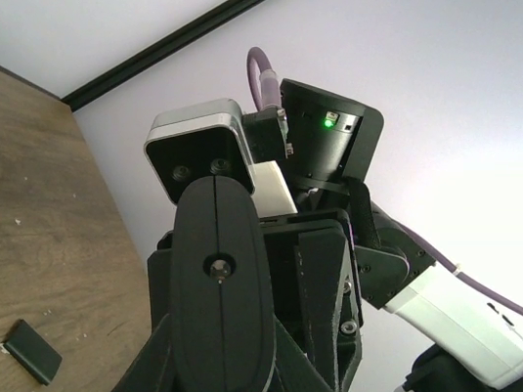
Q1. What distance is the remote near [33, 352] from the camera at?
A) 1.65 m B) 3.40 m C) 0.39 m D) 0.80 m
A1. C

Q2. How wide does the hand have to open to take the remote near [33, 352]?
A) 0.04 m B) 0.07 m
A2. A

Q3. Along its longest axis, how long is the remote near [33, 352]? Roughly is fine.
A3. 0.06 m

